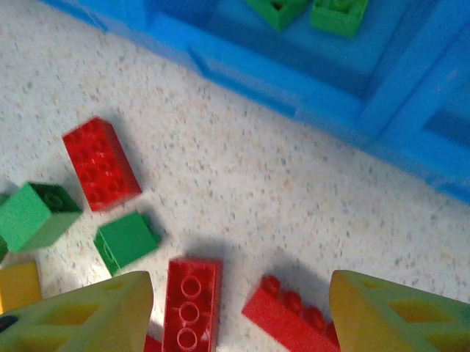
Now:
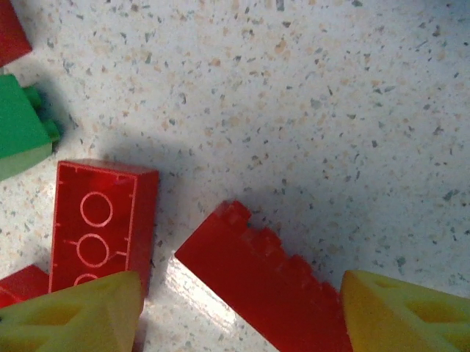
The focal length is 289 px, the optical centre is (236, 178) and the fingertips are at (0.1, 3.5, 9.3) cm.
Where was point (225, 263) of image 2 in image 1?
[270, 313]
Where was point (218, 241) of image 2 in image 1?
[265, 300]
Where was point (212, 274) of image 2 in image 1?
[263, 320]
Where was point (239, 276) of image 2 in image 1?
[279, 320]
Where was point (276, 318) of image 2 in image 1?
[303, 345]
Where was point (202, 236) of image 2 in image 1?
[253, 299]
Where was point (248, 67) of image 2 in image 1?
[269, 195]
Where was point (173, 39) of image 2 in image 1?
[225, 182]
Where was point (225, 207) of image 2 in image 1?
[264, 279]
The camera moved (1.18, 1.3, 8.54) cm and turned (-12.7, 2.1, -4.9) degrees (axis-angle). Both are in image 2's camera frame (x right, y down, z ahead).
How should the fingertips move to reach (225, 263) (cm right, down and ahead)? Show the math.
Match in image 1: (270, 313)
Lens distortion: small
Without the rotation = (270, 313) rotated by (12.7, -2.1, 4.9) degrees = (249, 243)
Shift in x = 249 - 225 = 24 px
Pixels from centre = 249 - 236 = 13 px
Depth = (focal length × move right - pixels from centre × move ahead) / shift = (289 × 1.18 - 13 × 8.54) / 24 = (341.02 - 111.02) / 24 = 230 / 24 = 9.6 cm
Right of the camera = (x - centre x) × depth / focal length = (225 - 236) × 9.6 / 289 = -0.4 cm
Down from the camera = (y - centre y) × depth / focal length = (263 - 178) × 9.6 / 289 = 2.8 cm
From the fingertips = (right, down, depth) - fingertips = (-0.4, 2.8, 9.6) - (0.1, 3.5, 9.3) = (-0.5, -0.7, 0.3) cm
Between the fingers? maybe
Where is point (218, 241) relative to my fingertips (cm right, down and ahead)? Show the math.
Match in image 1: (265, 300)
Lens distortion: small
Without the rotation = (265, 300) rotated by (12.7, -2.1, 4.9) degrees = (246, 231)
Shift in x = 246 - 218 = 28 px
Pixels from centre = 246 - 236 = 10 px
Depth = (focal length × move right - pixels from centre × move ahead) / shift = (289 × 1.18 - 10 × 8.54) / 28 = (341.02 - 85.4) / 28 = 255.62 / 28 = 9.1 cm
Right of the camera = (x - centre x) × depth / focal length = (218 - 236) × 9.1 / 289 = -0.6 cm
Down from the camera = (y - centre y) × depth / focal length = (241 - 178) × 9.1 / 289 = 2.0 cm
From the fingertips = (right, down, depth) - fingertips = (-0.6, 2.0, 9.1) - (0.1, 3.5, 9.3) = (-0.7, -1.5, -0.2) cm
Between the fingers? maybe
